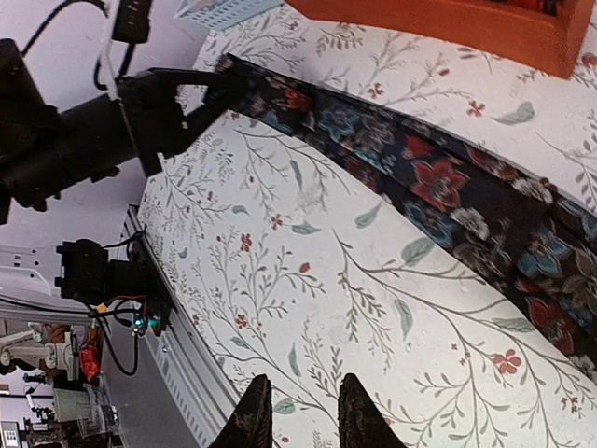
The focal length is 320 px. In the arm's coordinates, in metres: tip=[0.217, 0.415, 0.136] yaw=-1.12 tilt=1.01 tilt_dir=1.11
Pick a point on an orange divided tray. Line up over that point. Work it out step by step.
Orange divided tray: at (542, 41)
Spot straight below the gripper: (435, 345)
Offset right in the picture ~ 0.109 m
Offset up in the picture ~ 0.146 m
Picture right, in the arm's axes = (cos(yaw), sin(yaw)) = (cos(-1.12), sin(-1.12)) = (0.436, -0.900)
Picture up, in the arm's axes = (-sin(yaw), cos(yaw)) = (0.900, 0.436)
Move = offset right * picture right + offset up * picture up = 0.109 * (0.436, -0.900) + 0.146 * (0.900, 0.436) = (0.179, -0.034) m
Target = tip + move = (0.217, 0.415) + (0.179, -0.034) = (0.396, 0.381) m
Length of the move = sqrt(0.179**2 + (-0.034)**2) = 0.182 m
Lined up before the move (within 0.02 m)? 0.182 >= 0.02, so no
